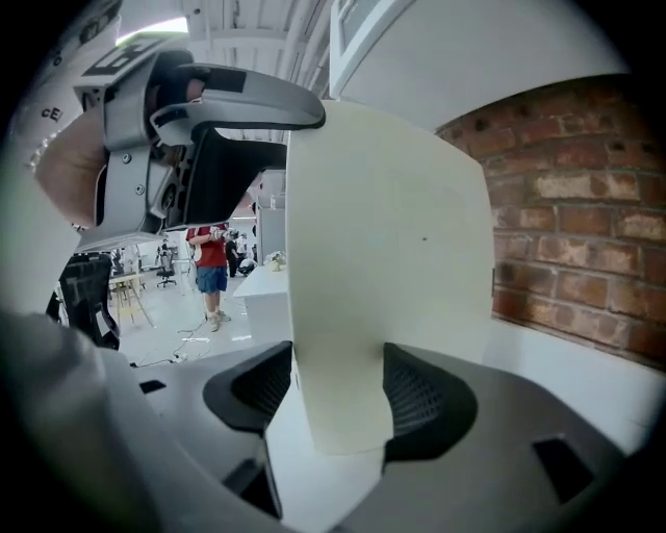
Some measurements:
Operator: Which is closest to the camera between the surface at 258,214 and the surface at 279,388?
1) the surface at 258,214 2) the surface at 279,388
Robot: 2
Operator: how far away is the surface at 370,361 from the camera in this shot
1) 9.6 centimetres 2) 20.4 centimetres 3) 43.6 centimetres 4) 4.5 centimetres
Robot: 1
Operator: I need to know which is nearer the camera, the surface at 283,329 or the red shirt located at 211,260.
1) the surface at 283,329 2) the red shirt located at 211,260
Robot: 1
